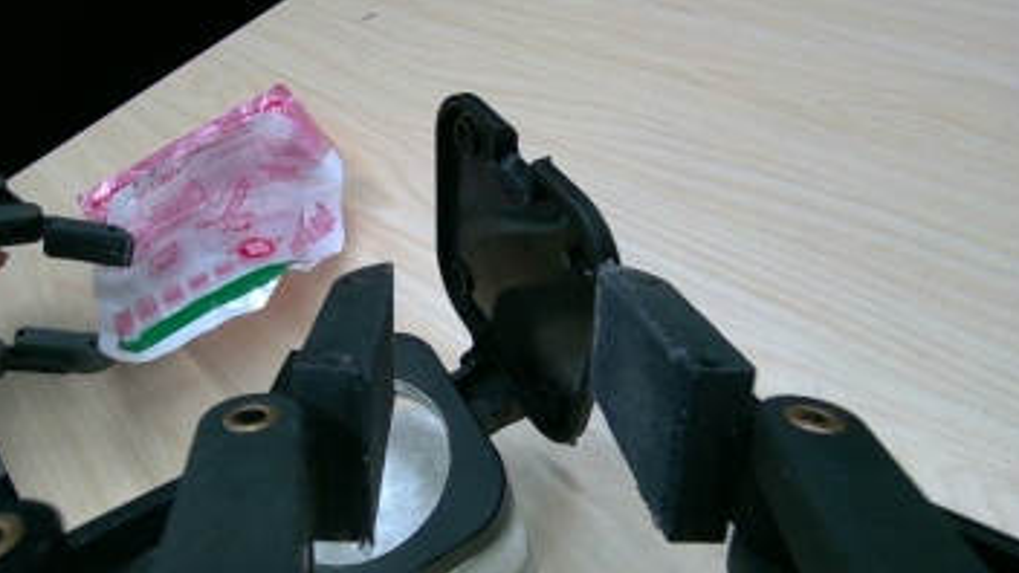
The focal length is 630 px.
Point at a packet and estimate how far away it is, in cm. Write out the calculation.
Location: (224, 206)
Endpoints: (97, 292), (336, 156)
Span in the image = sqrt((336 - 97)^2 + (292 - 156)^2) = 275 px
Actual span: about 15.2 cm
Depth = focal length * actual span / span in the image = 630 * 15.2 / 275 = 34.8 cm
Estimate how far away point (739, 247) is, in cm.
29.7
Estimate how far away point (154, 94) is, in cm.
51.9
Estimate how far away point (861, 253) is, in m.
0.281
